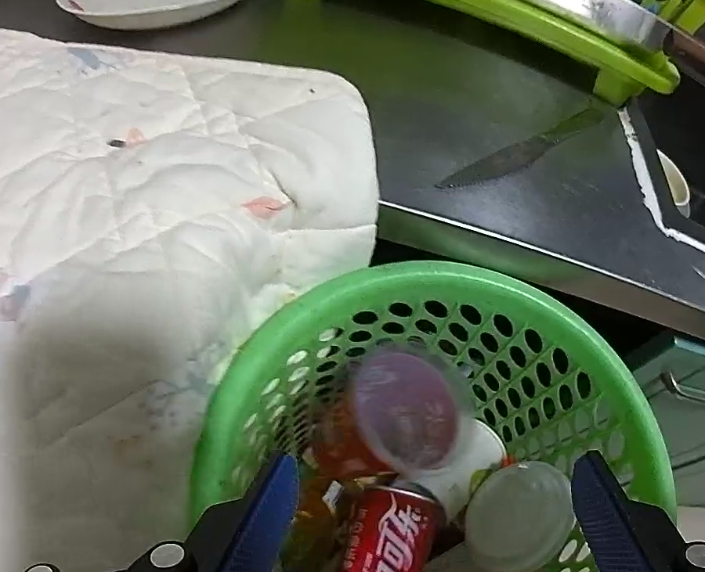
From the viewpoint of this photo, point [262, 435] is 10.8 in away.
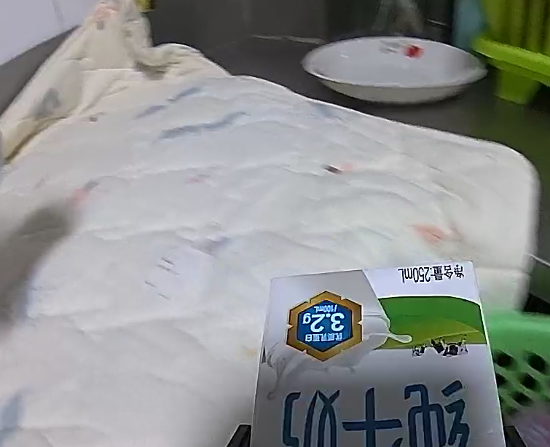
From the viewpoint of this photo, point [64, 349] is 9.1 in away.
